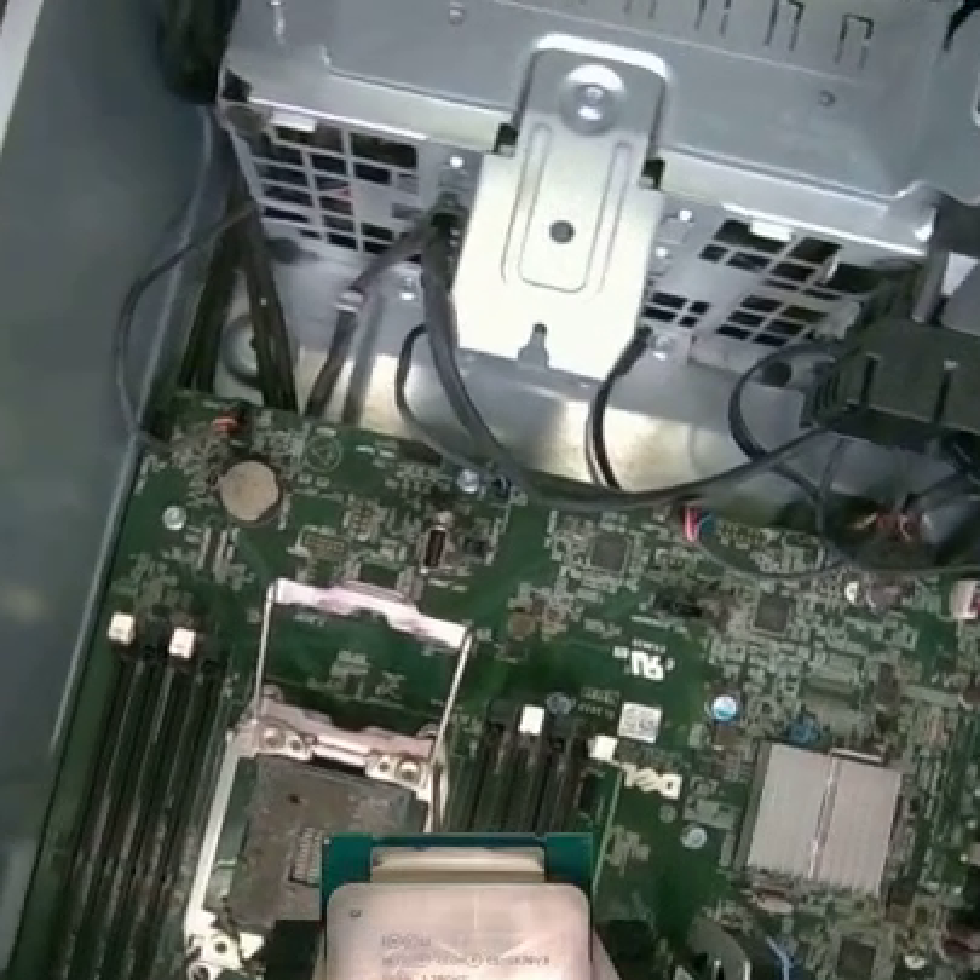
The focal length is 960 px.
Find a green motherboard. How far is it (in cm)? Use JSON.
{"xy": [666, 702], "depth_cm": 32.1}
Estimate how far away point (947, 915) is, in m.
0.315
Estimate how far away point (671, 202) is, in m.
0.253
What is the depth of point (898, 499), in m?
0.310
